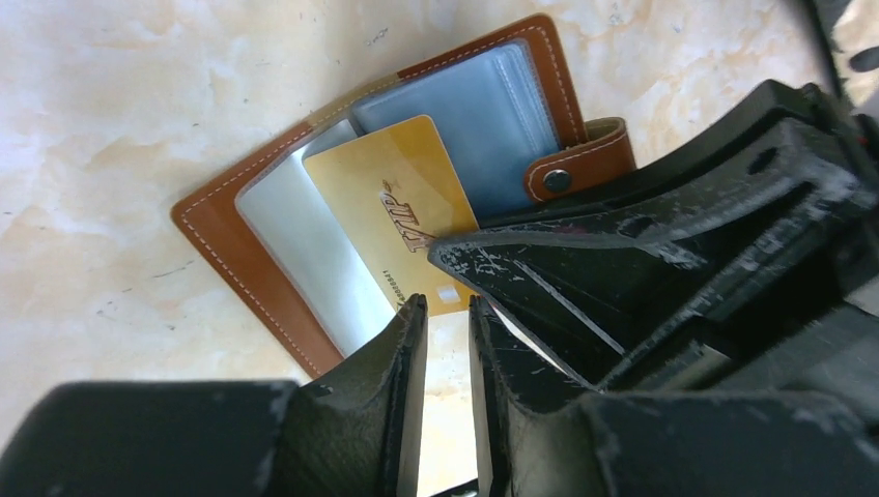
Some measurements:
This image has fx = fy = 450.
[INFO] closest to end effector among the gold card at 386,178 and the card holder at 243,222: The gold card.
